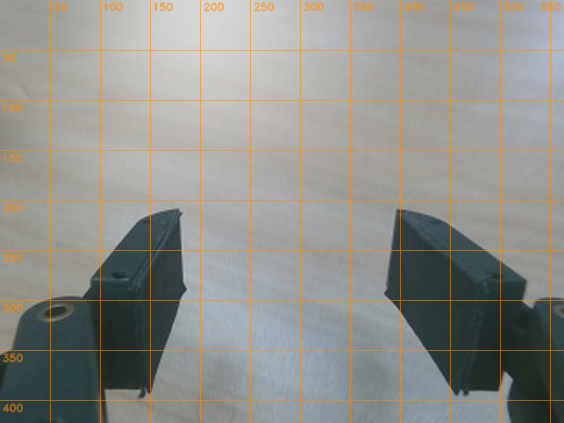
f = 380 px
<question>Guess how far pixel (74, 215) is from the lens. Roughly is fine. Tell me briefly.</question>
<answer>164 millimeters or so.</answer>
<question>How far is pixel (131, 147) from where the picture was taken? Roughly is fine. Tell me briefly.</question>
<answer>Estimated at 187 millimeters.</answer>
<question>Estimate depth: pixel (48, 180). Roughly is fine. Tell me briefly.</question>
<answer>Roughly 175 millimeters from the viewpoint.</answer>
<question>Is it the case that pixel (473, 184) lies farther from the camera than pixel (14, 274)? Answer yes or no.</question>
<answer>Yes.</answer>
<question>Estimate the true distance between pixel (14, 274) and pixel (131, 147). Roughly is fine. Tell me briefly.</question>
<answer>Straight line: 78 millimeters.</answer>
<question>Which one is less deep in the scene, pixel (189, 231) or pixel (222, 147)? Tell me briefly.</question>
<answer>Looks like pixel (189, 231).</answer>
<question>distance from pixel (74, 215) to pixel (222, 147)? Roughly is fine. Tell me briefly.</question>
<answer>Somewhere around 75 millimeters.</answer>
